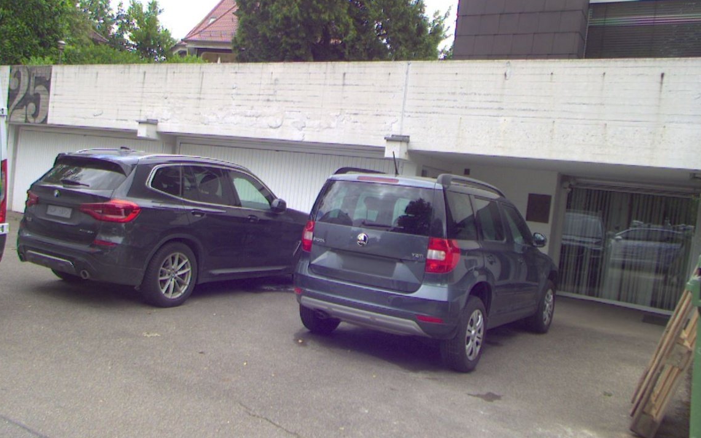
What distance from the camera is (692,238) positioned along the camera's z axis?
33.6 feet

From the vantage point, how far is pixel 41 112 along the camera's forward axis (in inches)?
532

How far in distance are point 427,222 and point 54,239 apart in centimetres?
390

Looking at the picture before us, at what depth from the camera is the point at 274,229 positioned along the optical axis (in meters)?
8.09

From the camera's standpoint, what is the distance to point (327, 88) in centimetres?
1004

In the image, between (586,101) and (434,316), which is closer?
(434,316)

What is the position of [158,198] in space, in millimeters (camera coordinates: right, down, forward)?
(-2104, -215, 6505)

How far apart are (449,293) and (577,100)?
4.45 m

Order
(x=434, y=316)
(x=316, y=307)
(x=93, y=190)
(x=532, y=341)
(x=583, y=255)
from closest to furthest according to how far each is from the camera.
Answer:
(x=434, y=316), (x=316, y=307), (x=93, y=190), (x=532, y=341), (x=583, y=255)

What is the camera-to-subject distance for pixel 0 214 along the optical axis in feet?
17.5

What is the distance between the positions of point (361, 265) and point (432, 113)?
14.4 ft

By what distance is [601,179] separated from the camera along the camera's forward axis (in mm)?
10739

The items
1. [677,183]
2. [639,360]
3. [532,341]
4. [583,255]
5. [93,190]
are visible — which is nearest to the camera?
[93,190]

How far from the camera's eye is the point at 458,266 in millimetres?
5104

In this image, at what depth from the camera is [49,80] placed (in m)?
13.4

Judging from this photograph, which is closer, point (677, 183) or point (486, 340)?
point (486, 340)

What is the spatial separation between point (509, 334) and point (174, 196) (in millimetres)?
4199

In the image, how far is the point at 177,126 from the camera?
38.0 feet

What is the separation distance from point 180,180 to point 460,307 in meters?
3.47

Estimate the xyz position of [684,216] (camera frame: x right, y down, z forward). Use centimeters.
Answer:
(545, -5, 1029)

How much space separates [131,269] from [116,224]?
1.60ft

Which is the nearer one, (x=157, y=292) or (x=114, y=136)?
(x=157, y=292)

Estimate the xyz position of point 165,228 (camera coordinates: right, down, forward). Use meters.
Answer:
(-1.97, 0.09, 6.32)
